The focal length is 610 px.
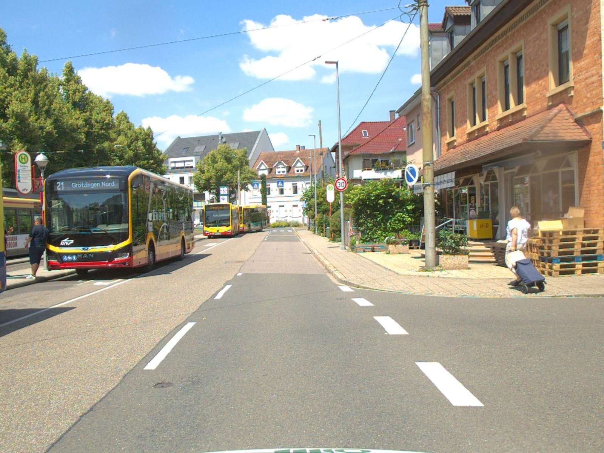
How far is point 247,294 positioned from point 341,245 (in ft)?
66.2

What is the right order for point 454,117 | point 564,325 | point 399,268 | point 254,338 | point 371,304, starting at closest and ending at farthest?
1. point 254,338
2. point 564,325
3. point 371,304
4. point 399,268
5. point 454,117

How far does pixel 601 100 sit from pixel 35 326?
43.0 ft

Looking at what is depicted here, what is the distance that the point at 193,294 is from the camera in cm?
1324

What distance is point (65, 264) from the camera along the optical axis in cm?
1740

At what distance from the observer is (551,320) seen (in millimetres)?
8889

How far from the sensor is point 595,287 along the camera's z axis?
12.5m

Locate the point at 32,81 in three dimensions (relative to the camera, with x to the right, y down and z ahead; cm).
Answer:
(-1861, -953, 4166)

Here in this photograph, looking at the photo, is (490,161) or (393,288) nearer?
(393,288)

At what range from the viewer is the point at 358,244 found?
89.4 ft

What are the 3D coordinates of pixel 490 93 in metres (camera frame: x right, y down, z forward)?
(6.76, -4.57, 22.00)

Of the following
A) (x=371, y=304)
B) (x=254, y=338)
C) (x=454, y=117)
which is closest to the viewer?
(x=254, y=338)

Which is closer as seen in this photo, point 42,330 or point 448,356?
point 448,356

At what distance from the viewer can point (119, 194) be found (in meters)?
17.7

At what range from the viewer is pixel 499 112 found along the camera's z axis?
68.9 feet

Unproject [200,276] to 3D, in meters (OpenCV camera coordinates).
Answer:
(-2.99, 1.42, 17.91)

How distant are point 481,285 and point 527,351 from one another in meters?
6.77

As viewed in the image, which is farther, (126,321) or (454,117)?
(454,117)

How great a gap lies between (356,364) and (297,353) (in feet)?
2.54

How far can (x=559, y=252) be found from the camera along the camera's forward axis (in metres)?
14.3

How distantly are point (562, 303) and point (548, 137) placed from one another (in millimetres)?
5663

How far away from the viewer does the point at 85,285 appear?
16.0 m

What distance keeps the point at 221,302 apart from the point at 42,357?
4670mm
